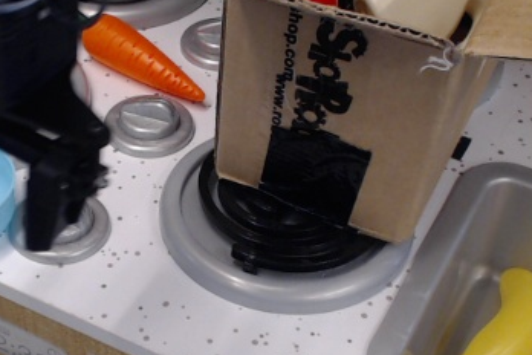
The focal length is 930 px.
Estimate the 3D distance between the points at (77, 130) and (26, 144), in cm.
2.9
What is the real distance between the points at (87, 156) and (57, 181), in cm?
1.5
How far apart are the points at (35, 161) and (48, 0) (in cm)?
5.9
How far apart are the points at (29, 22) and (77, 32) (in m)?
0.04
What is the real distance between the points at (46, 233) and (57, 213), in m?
0.01
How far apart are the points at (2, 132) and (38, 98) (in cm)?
2.3
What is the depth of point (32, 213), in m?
0.36
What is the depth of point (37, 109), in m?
0.34
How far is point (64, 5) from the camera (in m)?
0.34
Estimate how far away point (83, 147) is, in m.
0.35
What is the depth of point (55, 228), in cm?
36.7
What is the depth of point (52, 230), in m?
0.37
